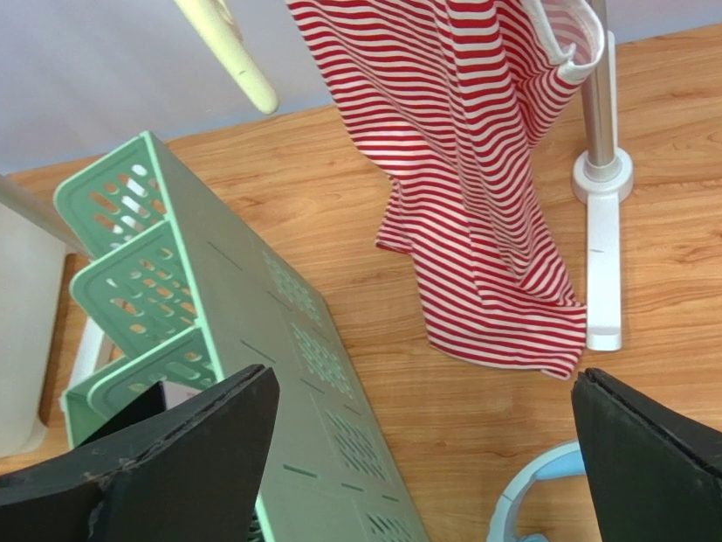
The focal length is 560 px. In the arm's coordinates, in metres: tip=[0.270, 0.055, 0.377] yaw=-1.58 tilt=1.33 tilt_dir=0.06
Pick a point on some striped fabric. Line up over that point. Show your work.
Striped fabric: at (462, 46)
Going straight down, the gripper lands at: (543, 515)
Error right in the image ≈ 0.004 m
Error up in the image ≈ 0.194 m
Image right, in the arm's axes = (cos(yaw), sin(yaw)) = (cos(-1.58), sin(-1.58)) = (-0.009, -1.000)
Image up, in the arm's axes = (-sin(yaw), cos(yaw)) = (1.000, -0.009)
Move = error right * image right + error up * image up = 0.004 * (-0.009, -1.000) + 0.194 * (1.000, -0.009) = (0.194, -0.006) m
New position = tip + move = (0.270, 0.055) + (0.194, -0.006) = (0.464, 0.049) m
Distance to move = sqrt(0.194^2 + (-0.006)^2) = 0.194 m
Lined up before moving (within 0.02 m)? 0.194 >= 0.02, so no
